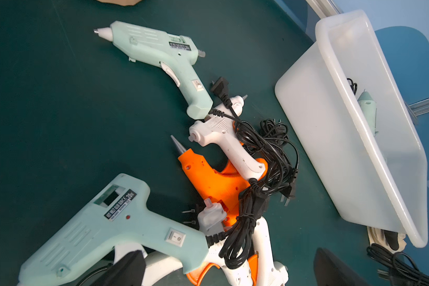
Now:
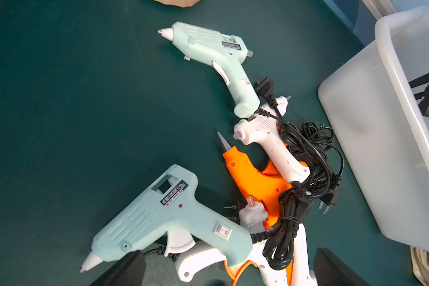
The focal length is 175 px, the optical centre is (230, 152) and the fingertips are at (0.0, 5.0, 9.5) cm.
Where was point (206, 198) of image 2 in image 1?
[160, 205]
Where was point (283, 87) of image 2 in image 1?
[238, 86]
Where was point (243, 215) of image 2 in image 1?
[201, 217]
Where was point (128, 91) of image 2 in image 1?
[61, 97]
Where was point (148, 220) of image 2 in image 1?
[89, 238]
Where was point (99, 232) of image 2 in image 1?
[28, 260]
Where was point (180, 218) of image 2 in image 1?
[127, 231]
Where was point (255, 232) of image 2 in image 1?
[212, 234]
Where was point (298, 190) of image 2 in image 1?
[254, 187]
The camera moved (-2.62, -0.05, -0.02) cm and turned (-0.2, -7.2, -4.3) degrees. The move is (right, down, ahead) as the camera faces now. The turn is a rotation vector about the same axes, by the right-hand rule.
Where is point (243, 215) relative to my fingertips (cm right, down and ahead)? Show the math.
Same point in image 1: (201, 217)
Lens distortion: small
Without the rotation = (201, 217) rotated by (0.2, 7.2, 4.3) degrees = (219, 214)
Shift in x = 219 − 243 = -24 px
Pixels from centre = 219 − 230 = -11 px
Depth = (focal length × move right − pixels from centre × move ahead) / shift = (175 × (-2.62) − (-11) × (-0.02)) / (-24) = (-458.5 − 0.22) / (-24) = -458.72 / (-24) = 19.1 cm
Right of the camera ≈ 1.4 cm
Down from the camera ≈ 6.3 cm
From the fingertips = (right, down, depth) − fingertips = (1.4, 6.3, 19.1) − (0.0, 5.0, 9.5) = (1.4, 1.3, 9.6) cm
Between the fingers? no
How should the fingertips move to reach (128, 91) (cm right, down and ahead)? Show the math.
Same point in image 1: (61, 97)
Lens distortion: small
Without the rotation = (61, 97) rotated by (0.2, 7.2, 4.3) degrees = (103, 91)
Shift in x = 103 − 128 = -25 px
Pixels from centre = 103 − 230 = -127 px
Depth = (focal length × move right − pixels from centre × move ahead) / shift = (175 × (-2.62) − (-127) × (-0.02)) / (-25) = (-458.5 − 2.54) / (-25) = -461.04 / (-25) = 18.4 cm
Right of the camera ≈ -10.8 cm
Down from the camera ≈ -6.0 cm
From the fingertips = (right, down, depth) − fingertips = (-10.8, -6.0, 18.4) − (0.0, 5.0, 9.5) = (-10.8, -11.0, 8.9) cm
Between the fingers? no
